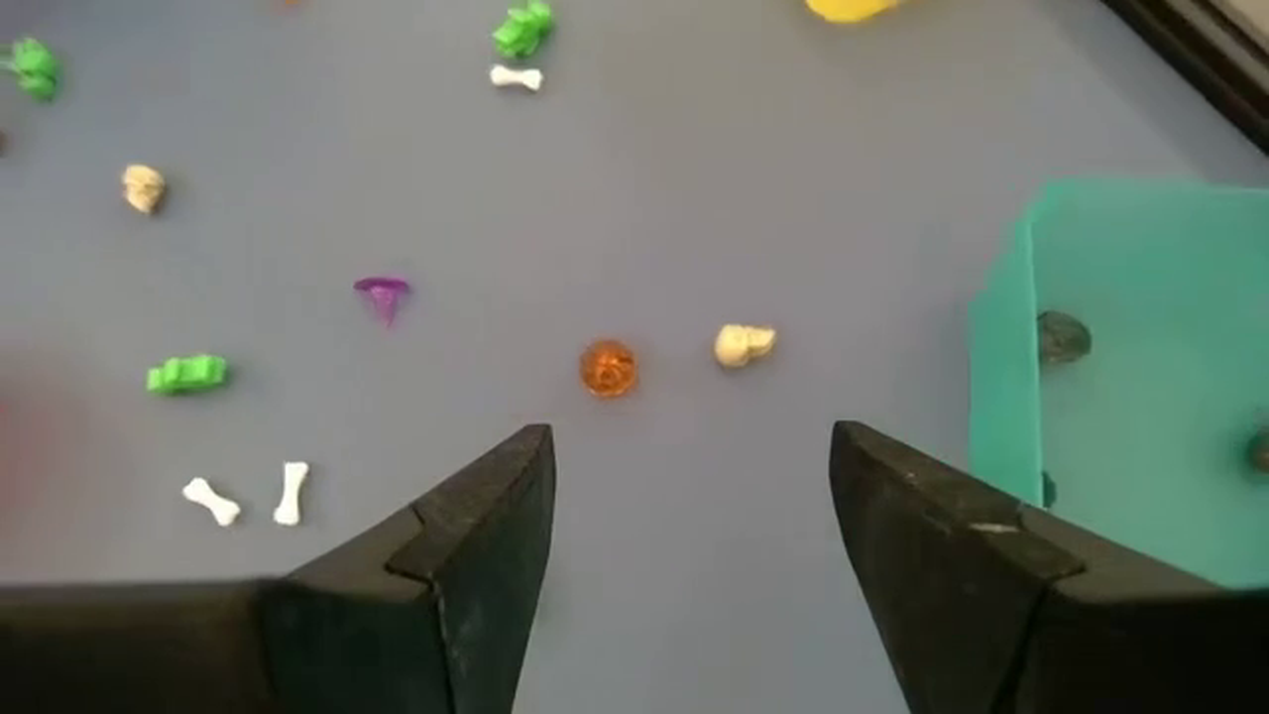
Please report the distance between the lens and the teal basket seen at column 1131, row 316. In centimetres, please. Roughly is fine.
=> About 25 centimetres.
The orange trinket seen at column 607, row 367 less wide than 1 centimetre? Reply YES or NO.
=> NO.
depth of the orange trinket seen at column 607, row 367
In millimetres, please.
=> About 259 millimetres.
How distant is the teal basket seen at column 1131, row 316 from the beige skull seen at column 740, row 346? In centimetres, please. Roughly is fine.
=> About 15 centimetres.
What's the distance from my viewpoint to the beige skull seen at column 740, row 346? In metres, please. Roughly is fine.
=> About 0.25 metres.
